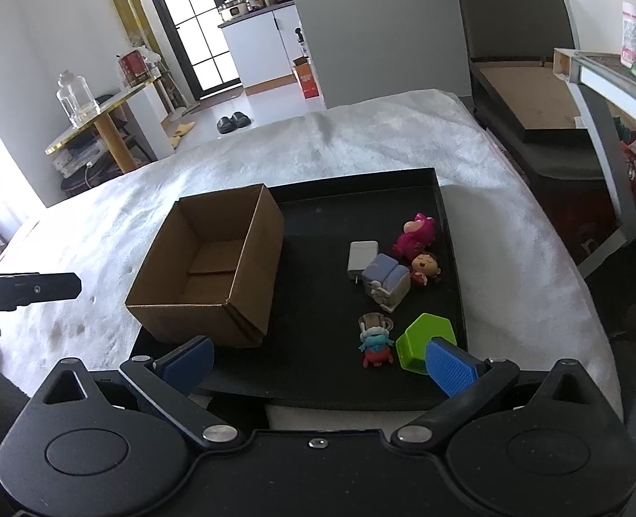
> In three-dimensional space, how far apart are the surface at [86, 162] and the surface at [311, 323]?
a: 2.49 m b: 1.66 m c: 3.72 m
b
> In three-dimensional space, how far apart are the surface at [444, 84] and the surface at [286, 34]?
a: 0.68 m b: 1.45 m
b
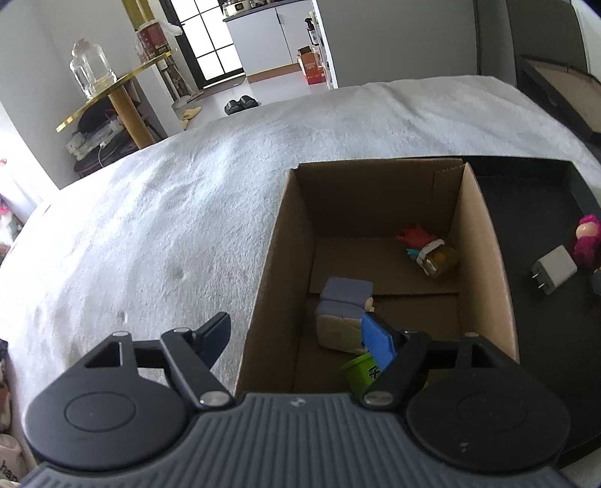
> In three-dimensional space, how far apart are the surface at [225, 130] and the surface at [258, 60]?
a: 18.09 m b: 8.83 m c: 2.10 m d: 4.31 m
c
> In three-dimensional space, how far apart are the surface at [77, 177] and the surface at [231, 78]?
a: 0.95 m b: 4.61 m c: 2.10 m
c
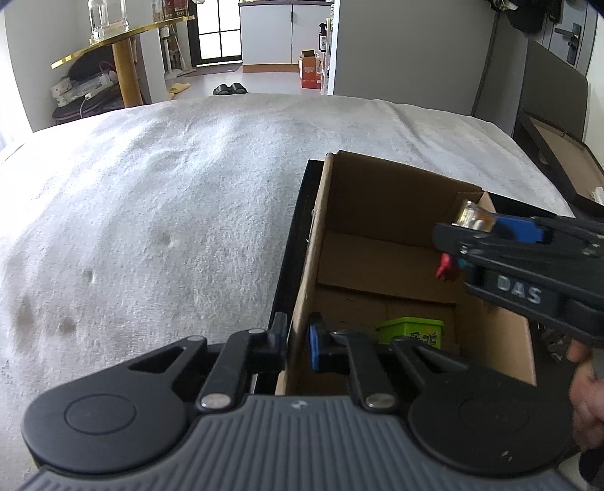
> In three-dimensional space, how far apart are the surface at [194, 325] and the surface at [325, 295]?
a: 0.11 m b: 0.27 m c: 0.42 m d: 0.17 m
a
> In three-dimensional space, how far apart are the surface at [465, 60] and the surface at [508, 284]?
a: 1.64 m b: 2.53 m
a
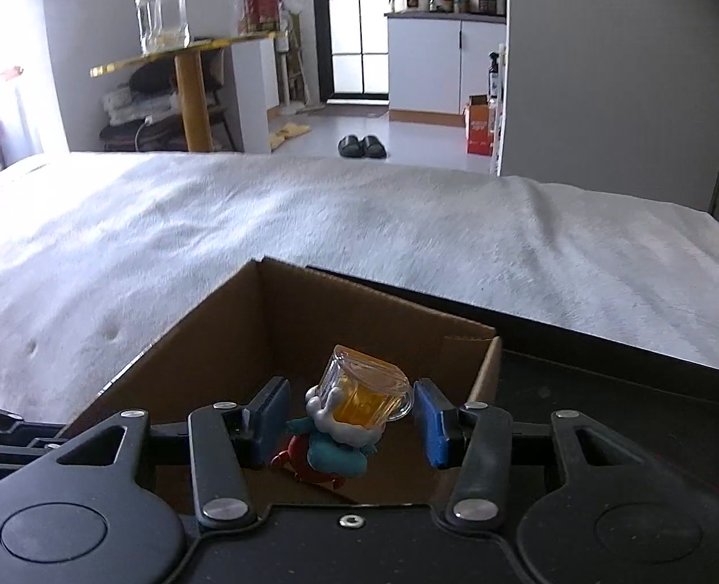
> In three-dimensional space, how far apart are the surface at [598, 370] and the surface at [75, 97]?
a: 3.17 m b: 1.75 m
b
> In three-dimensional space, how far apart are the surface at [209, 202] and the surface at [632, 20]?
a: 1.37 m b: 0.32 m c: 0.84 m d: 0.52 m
a
